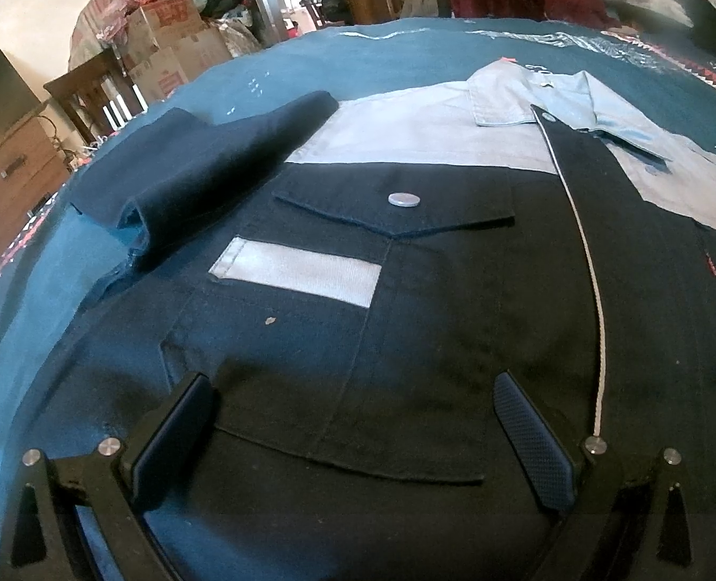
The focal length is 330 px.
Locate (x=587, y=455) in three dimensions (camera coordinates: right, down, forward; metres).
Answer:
(0.049, 0.034, 0.049)

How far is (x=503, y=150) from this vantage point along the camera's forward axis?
0.416ft

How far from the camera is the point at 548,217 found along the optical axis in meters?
0.09

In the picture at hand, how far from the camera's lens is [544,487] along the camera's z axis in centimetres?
5.2

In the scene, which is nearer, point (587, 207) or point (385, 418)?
point (385, 418)

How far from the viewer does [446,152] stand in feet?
0.45

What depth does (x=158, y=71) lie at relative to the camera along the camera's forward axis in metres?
0.94

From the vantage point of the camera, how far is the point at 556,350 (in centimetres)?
7.3

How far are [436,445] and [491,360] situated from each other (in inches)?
1.00

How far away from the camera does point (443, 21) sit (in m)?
0.59

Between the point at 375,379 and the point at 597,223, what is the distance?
9.2 cm

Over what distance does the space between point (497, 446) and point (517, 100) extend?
189 millimetres

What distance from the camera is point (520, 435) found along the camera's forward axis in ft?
0.21

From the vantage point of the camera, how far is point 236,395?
0.246 ft

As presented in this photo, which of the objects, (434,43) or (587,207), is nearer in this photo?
(587,207)

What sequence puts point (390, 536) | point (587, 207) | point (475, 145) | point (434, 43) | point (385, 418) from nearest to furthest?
point (390, 536) → point (385, 418) → point (587, 207) → point (475, 145) → point (434, 43)

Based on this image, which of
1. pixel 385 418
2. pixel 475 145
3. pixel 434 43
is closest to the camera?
pixel 385 418

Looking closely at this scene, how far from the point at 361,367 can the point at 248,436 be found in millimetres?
32

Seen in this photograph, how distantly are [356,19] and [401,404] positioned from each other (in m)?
1.91

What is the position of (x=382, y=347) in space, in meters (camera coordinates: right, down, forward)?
(0.006, 0.014, 0.079)

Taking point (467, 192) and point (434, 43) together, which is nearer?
point (467, 192)

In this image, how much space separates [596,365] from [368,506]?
0.07m

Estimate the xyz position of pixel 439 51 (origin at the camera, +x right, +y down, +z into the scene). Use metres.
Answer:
(0.109, -0.312, 0.334)
